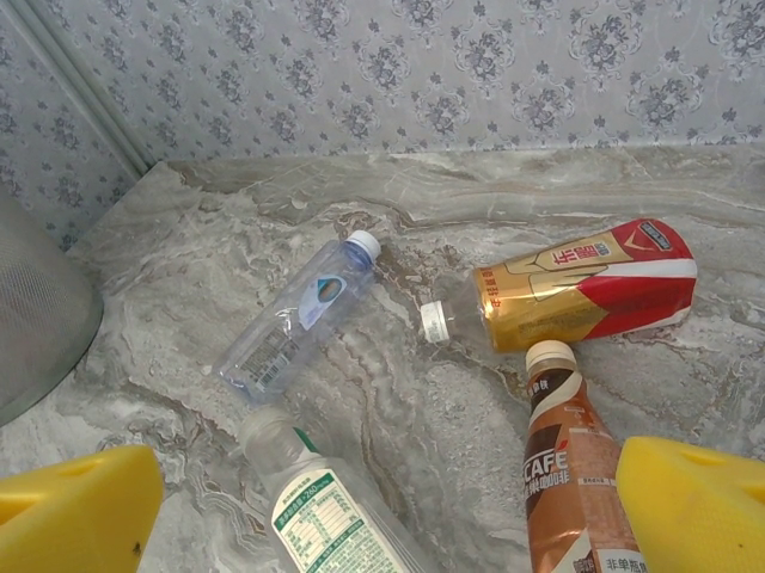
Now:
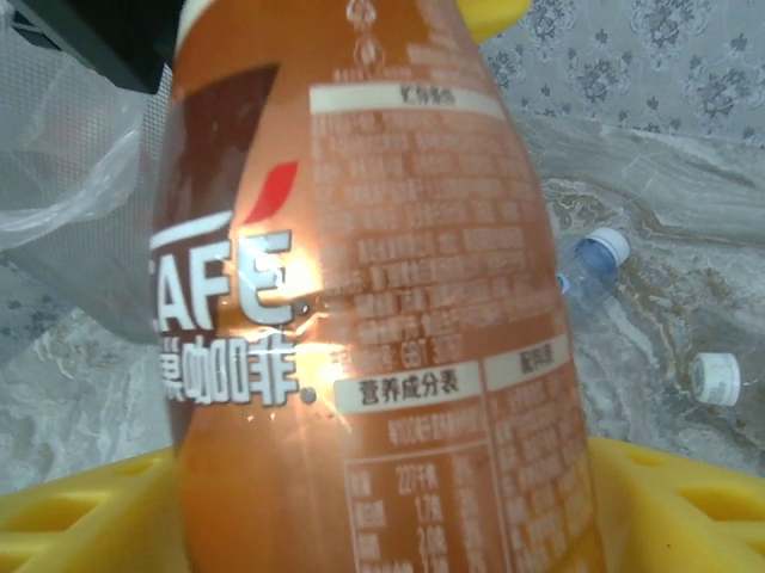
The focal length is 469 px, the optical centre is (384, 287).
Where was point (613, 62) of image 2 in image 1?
[362, 105]
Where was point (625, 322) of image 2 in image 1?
[389, 301]
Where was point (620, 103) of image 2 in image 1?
[380, 135]
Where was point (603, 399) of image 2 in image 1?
[373, 363]
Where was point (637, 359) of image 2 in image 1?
[398, 326]
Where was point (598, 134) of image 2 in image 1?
[366, 162]
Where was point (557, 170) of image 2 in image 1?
[336, 196]
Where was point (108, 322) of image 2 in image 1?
out of view
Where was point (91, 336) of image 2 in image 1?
out of view
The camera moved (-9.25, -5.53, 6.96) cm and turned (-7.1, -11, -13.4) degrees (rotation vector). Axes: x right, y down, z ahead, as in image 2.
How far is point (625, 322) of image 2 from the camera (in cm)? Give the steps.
Match in image 1: (389, 301)
Lens distortion: small
Corrected for the turn = (389, 301) rotated by (7.1, 11, 13.4) degrees = (483, 254)
Shift in x = 483 − 625 = -142 px
Pixels from centre = 483 − 384 = 99 px
Depth = (focal length × move right − pixels from centre × move ahead) ÷ shift = (469 × (-9.25) − 99 × 6.96) ÷ (-142) = (-4338.25 − 689.04) ÷ (-142) = -5027.29 ÷ (-142) = 35.4 cm
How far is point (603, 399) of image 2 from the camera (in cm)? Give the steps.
Match in image 1: (373, 363)
Lens distortion: small
Corrected for the turn = (373, 363) rotated by (7.1, 11, 13.4) degrees = (452, 311)
Shift in x = 452 − 603 = -151 px
Pixels from centre = 452 − 384 = 68 px
Depth = (focal length × move right − pixels from centre × move ahead) ÷ shift = (469 × (-9.25) − 68 × 6.96) ÷ (-151) = (-4338.25 − 473.28) ÷ (-151) = -4811.53 ÷ (-151) = 31.9 cm
